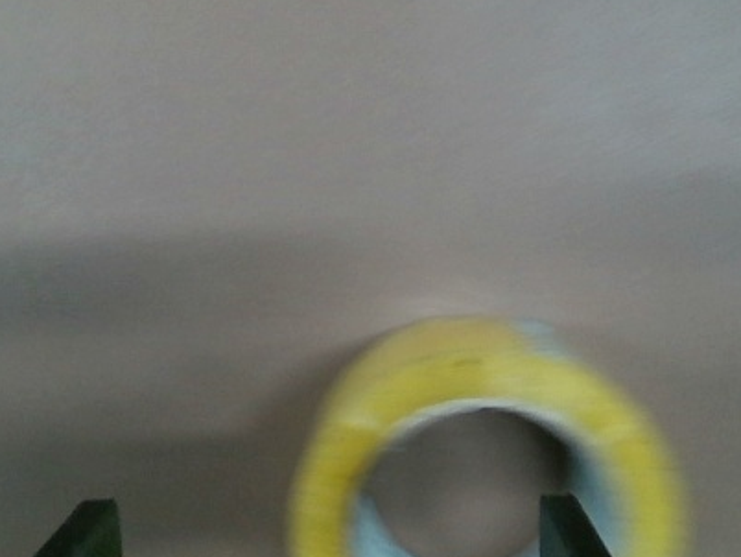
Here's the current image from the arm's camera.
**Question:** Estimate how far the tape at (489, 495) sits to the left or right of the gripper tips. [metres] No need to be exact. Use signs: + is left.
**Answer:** -0.05

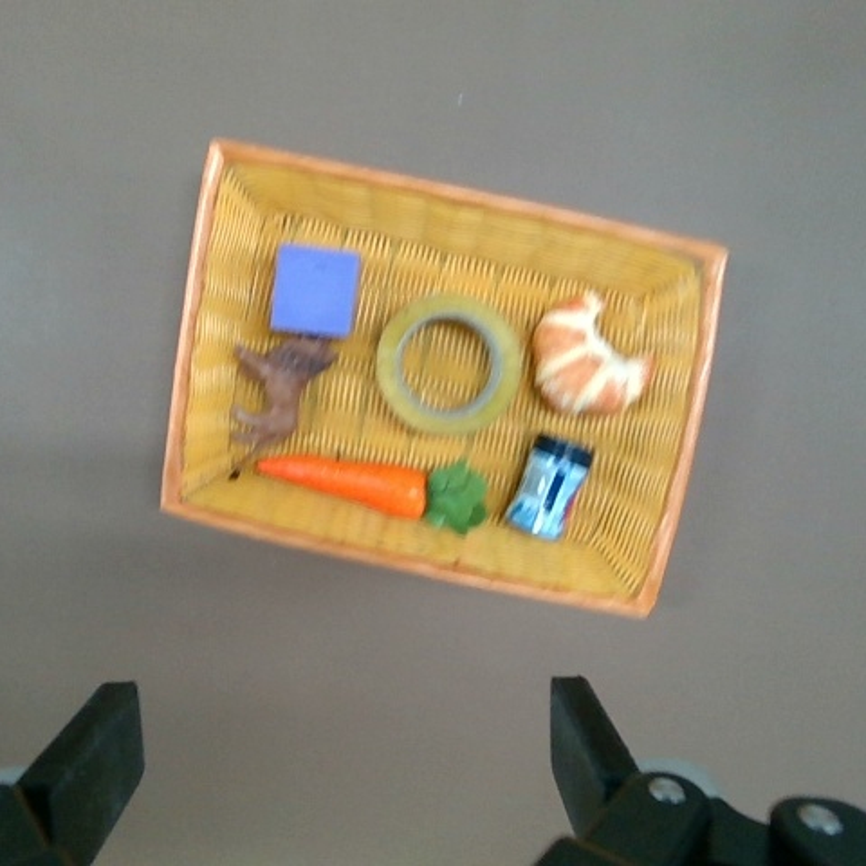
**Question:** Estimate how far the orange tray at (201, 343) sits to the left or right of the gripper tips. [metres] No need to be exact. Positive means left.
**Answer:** 0.13

